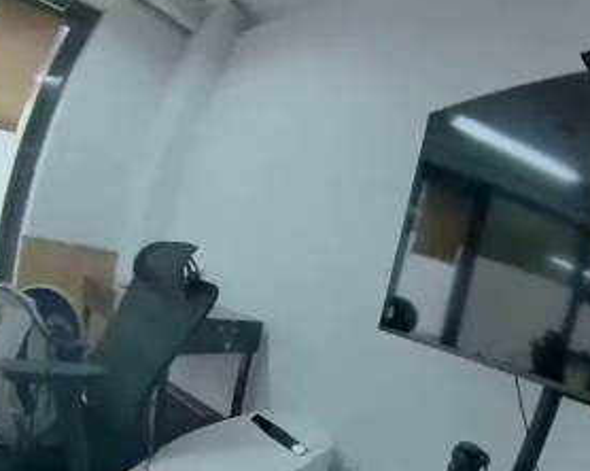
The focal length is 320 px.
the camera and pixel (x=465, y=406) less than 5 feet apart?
Yep.

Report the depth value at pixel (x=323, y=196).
4.7 feet.

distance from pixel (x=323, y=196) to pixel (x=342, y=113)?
1.3 feet.

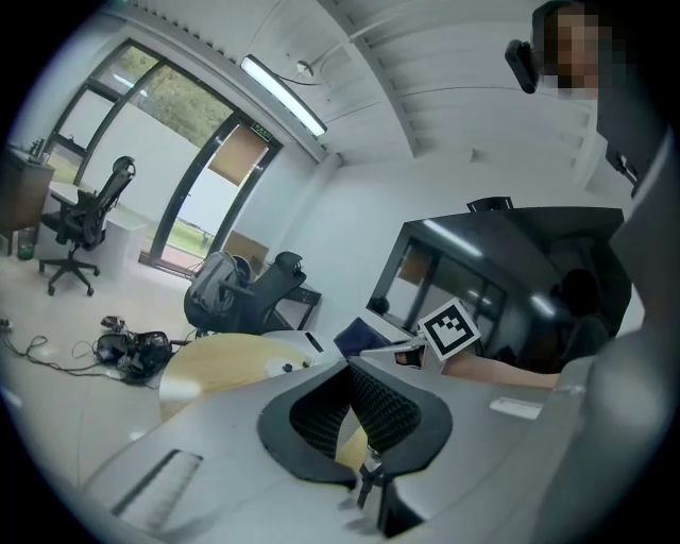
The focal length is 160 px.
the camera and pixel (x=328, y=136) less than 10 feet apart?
Yep.

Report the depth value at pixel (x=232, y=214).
6.8 feet.

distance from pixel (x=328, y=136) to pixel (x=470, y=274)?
8.6 feet.

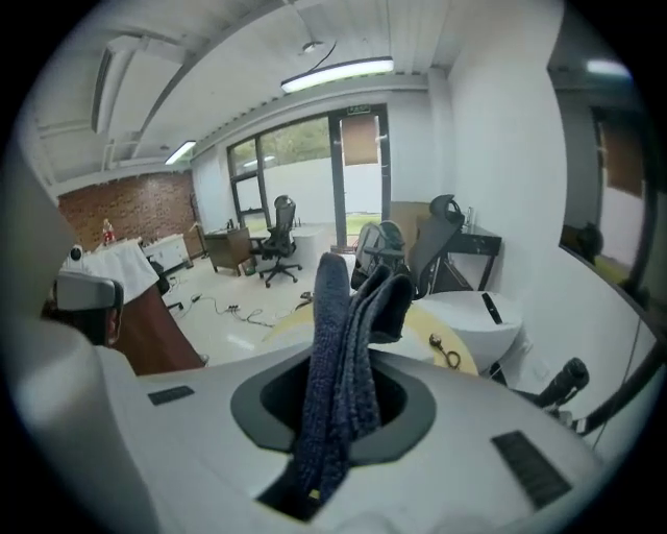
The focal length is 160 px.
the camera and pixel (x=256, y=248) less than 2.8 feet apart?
Nope.

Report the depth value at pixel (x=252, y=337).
4.2 feet.

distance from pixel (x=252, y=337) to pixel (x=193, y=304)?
4.2 feet.

